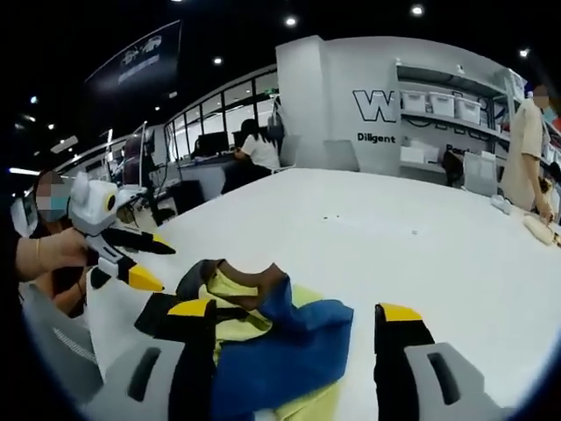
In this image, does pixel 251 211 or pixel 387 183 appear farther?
pixel 387 183

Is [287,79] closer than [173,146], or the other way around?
[287,79]

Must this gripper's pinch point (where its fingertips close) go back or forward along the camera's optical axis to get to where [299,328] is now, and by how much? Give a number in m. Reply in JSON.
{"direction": "forward", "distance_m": 0.032}

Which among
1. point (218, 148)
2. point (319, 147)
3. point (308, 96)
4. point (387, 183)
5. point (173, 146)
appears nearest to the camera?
point (387, 183)

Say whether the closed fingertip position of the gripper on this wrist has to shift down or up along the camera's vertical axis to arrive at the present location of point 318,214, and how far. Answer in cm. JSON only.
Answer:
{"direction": "up", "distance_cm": 7.0}

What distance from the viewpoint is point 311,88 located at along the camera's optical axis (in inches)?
79.20

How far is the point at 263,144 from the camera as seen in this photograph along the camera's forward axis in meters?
1.889

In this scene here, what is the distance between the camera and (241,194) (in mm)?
727

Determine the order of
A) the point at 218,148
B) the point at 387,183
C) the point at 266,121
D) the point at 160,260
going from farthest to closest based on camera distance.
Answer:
the point at 266,121 > the point at 218,148 > the point at 387,183 > the point at 160,260

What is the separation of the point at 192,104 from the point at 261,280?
18.738 ft

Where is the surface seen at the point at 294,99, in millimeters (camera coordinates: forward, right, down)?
(2173, 39, -1667)

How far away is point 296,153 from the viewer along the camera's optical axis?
1949 mm

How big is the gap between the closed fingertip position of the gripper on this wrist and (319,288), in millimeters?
146

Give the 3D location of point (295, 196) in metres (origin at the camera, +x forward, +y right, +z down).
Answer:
(0.641, 0.016, -0.080)

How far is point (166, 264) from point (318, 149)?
1.803 meters

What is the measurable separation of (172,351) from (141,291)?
0.327 meters

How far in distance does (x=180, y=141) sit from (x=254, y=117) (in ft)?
10.240

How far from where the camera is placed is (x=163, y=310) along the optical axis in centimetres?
21.7

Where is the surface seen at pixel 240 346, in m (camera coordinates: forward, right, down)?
(0.153, -0.052, 0.130)

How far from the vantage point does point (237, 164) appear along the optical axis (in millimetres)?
1989

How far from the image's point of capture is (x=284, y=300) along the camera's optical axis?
162mm

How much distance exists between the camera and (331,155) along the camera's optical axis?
1816 mm

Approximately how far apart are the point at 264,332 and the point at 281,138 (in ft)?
7.998

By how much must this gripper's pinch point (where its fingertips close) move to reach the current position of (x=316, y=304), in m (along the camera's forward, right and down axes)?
(0.052, 0.015, 0.034)

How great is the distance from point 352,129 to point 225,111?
3.067 meters

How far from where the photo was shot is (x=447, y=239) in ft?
1.053

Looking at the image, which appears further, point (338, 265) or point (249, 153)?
point (249, 153)
